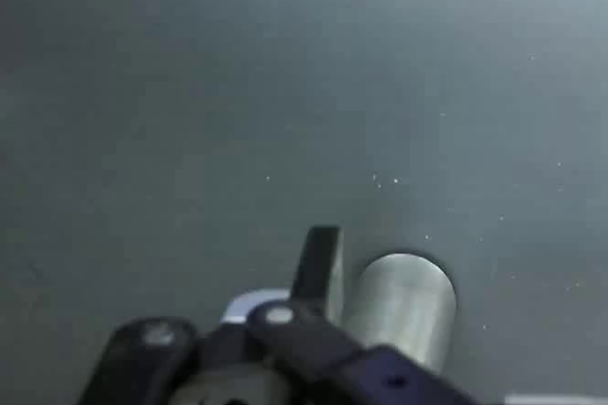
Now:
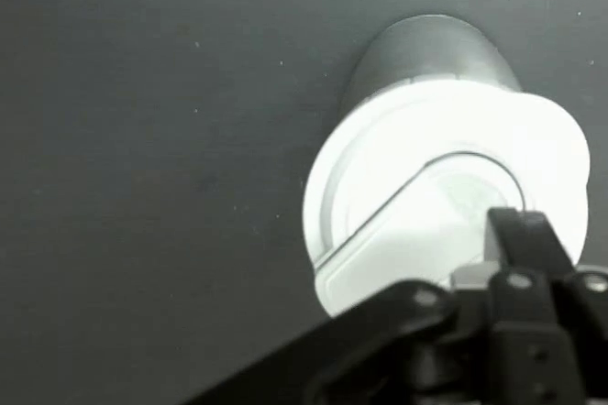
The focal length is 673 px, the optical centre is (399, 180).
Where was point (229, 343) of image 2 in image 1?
out of view
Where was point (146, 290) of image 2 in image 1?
hidden
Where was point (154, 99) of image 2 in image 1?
[226, 256]
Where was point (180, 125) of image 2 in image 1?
[238, 275]
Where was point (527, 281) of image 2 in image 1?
on the gripper
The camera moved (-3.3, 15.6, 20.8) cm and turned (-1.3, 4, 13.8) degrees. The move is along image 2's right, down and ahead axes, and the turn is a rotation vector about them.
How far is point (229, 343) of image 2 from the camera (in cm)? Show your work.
Match in image 1: out of view, so can't triangulate
Depth by eye ~ 49.3 cm
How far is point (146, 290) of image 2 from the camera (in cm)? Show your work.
Match in image 1: hidden, so can't triangulate
Depth by eye ~ 48.1 cm
